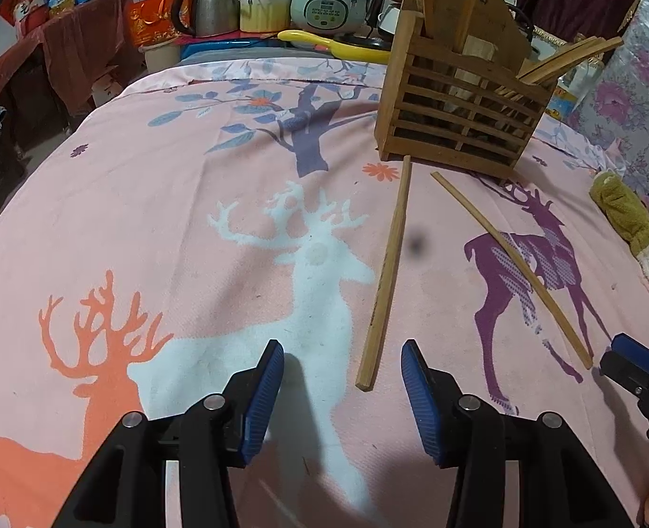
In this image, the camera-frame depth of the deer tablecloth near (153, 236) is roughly 16.3 cm.
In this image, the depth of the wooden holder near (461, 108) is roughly 20.5 cm.
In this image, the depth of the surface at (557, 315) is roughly 16.2 cm.
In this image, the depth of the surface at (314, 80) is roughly 35.6 cm.
